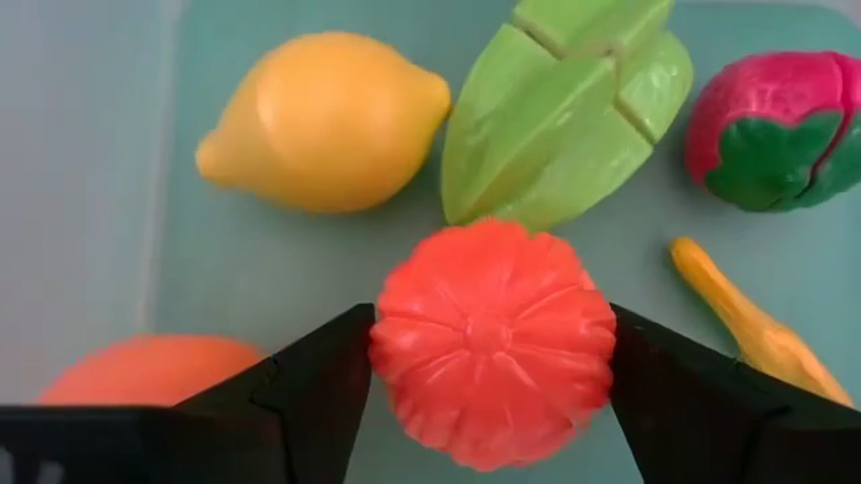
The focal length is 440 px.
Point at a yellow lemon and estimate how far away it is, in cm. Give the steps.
Pixel: (323, 121)
Endpoints: (242, 79), (409, 179)
Size in pixels = sqrt((409 - 242)^2 + (179 - 79)^2) = 195 px
Actual size ≈ 4.5 cm
Distance from the camera = focal length * actual size / size in pixels = 440 * 4.5 / 195 = 10.2 cm
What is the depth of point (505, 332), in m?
0.08
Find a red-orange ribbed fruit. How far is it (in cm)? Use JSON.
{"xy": [490, 343], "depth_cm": 8.1}
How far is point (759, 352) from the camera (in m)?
0.12
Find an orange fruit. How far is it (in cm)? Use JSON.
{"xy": [148, 370], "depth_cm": 7.6}
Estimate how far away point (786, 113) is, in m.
0.11
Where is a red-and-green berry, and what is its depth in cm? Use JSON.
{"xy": [772, 128], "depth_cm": 10.8}
